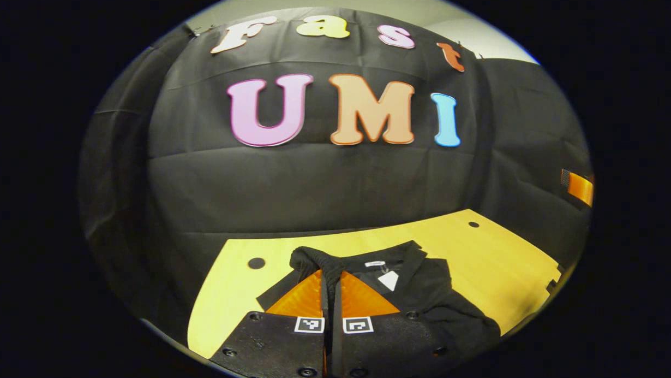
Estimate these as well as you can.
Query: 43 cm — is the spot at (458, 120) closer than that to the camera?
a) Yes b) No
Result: b
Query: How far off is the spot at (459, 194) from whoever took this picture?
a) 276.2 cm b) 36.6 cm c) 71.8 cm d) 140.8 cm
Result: c
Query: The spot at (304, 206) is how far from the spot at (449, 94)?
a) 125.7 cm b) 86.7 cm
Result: b
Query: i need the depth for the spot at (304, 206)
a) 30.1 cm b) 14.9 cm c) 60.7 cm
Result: c
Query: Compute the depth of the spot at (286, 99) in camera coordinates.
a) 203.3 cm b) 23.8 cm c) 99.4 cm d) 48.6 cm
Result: d
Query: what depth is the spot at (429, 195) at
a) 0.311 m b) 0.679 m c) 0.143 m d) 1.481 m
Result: b
